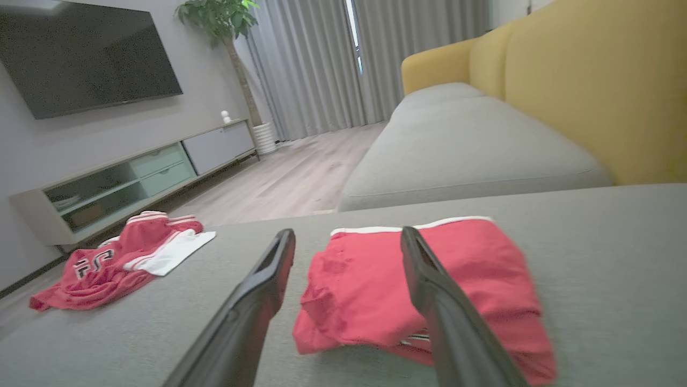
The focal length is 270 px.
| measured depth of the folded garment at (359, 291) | 7.7 inches |
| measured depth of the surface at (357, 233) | 11.3 inches |
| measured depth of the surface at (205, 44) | 114.3 inches |
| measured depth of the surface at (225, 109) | 123.2 inches |
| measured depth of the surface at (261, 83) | 148.7 inches |
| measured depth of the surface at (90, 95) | 70.9 inches |
